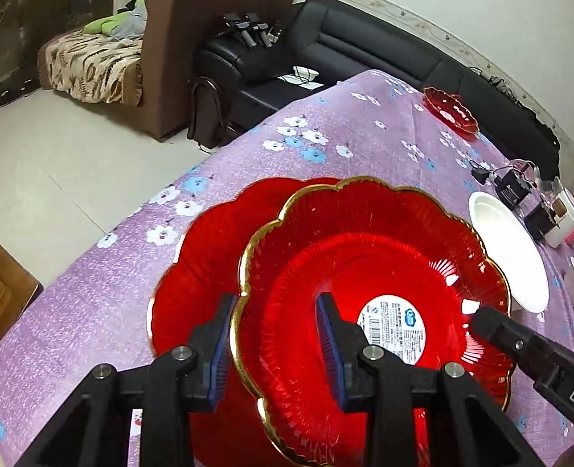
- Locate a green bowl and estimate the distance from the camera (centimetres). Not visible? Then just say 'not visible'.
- not visible
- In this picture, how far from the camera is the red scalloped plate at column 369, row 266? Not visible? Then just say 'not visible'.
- Around 15.4 centimetres.
